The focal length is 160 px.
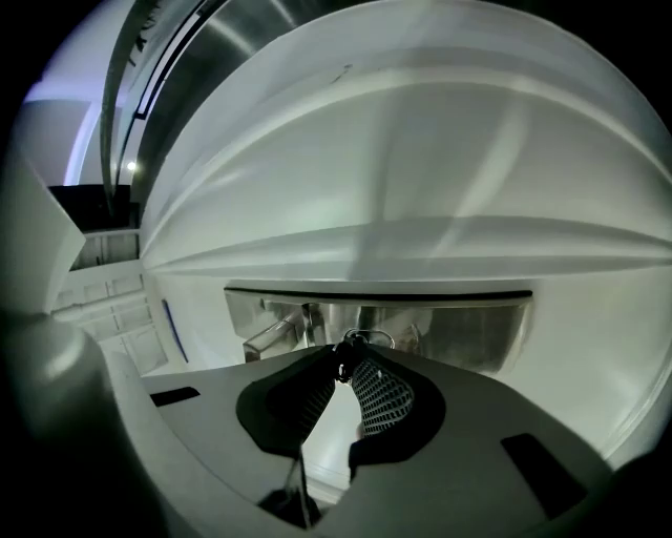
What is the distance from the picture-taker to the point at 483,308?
86mm

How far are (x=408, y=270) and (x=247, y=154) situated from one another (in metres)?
0.148

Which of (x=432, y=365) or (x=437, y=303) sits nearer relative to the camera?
(x=432, y=365)

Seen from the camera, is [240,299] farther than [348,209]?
Yes

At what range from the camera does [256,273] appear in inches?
4.99

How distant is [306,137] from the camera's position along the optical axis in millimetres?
84

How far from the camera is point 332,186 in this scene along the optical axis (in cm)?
8.8

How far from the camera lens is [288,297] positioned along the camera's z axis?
0.148 meters

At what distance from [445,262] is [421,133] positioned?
0.074 metres

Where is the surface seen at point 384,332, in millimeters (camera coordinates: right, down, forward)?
(36, 51, 115)

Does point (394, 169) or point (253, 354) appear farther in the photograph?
point (253, 354)

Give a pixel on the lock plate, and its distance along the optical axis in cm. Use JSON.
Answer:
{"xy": [462, 331], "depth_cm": 9.4}

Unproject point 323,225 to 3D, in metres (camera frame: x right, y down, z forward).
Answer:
(-0.009, -0.025, 0.094)

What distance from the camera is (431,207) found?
7.6 centimetres

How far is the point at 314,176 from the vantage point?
3.49 inches

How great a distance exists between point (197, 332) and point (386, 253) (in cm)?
47.9

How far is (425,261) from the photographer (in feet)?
0.275

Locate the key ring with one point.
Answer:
[364, 337]
